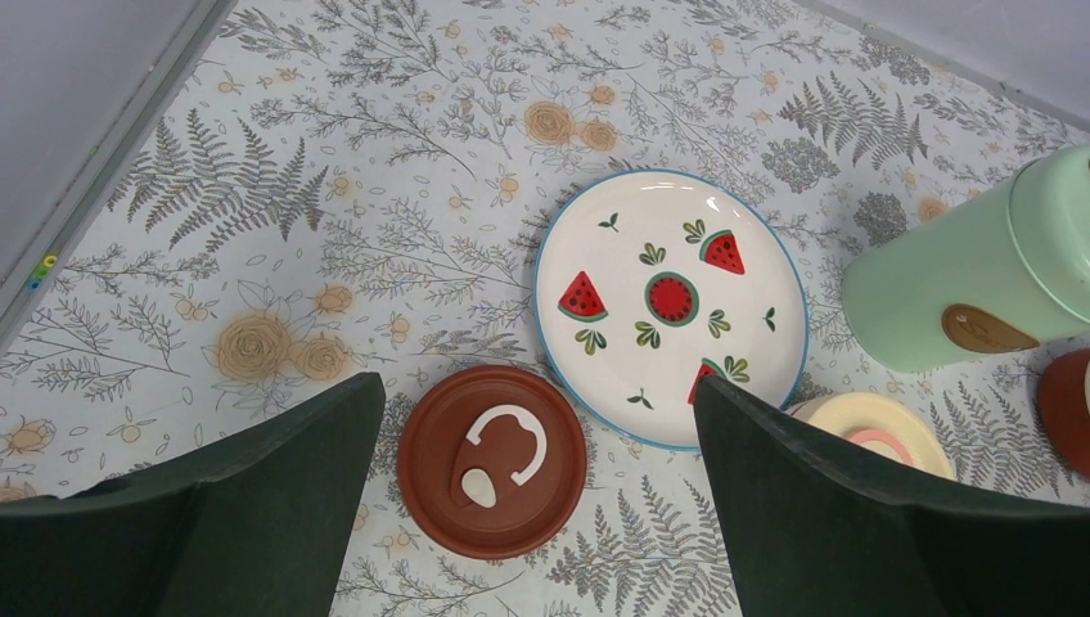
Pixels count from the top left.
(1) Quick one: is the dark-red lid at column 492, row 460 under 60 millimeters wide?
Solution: no
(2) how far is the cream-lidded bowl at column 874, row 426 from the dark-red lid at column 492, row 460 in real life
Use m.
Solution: roughly 0.236 meters
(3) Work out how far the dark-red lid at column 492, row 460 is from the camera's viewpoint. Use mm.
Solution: roughly 328 millimeters
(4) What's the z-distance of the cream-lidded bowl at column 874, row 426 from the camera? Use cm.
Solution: roughly 33.9 centimeters
